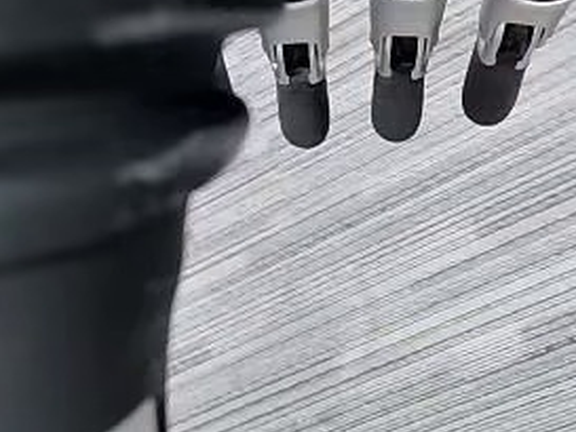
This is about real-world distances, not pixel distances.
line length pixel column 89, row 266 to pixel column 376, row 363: 57 cm.
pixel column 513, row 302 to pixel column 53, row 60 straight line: 55 cm.
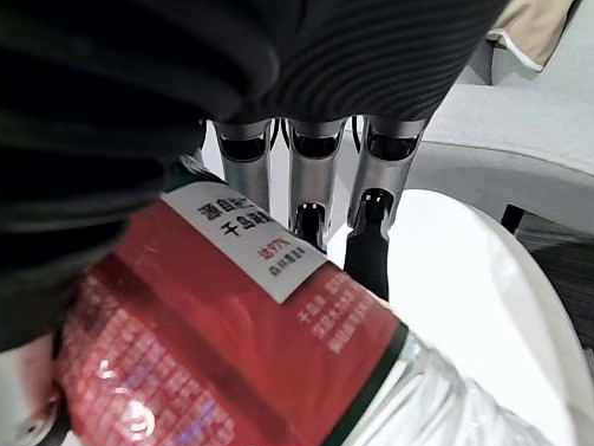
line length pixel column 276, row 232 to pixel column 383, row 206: 6 cm.
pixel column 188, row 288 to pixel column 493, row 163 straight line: 35 cm.
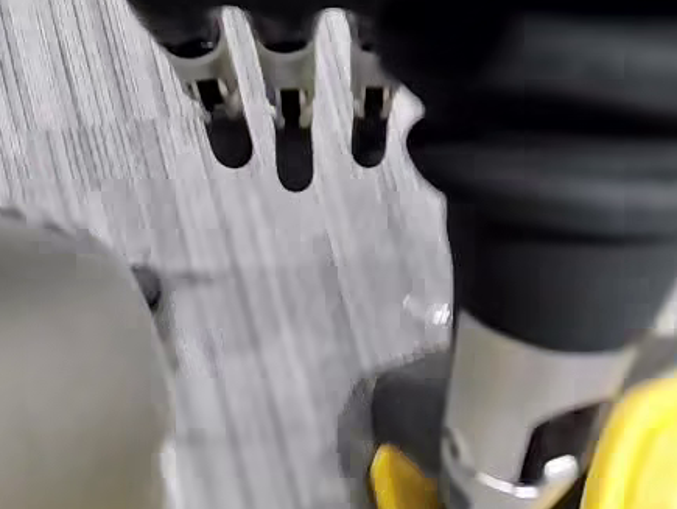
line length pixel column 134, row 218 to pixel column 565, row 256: 54 cm.
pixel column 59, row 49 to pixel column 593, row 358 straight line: 62 cm.
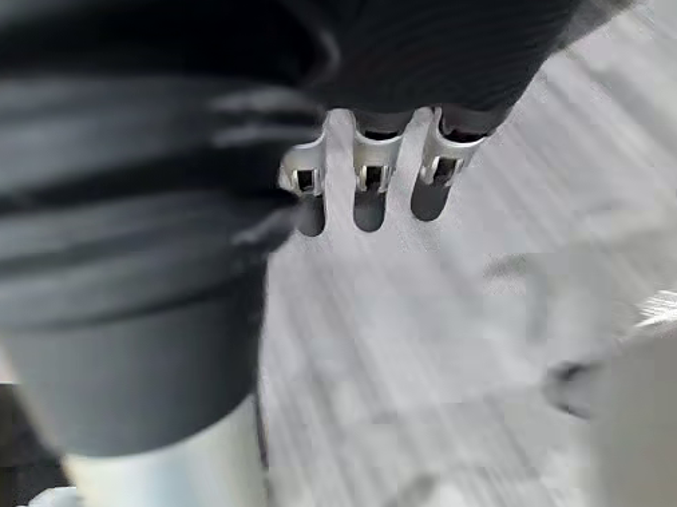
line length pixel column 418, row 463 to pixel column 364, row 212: 48 cm.
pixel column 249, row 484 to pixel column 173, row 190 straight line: 5 cm.
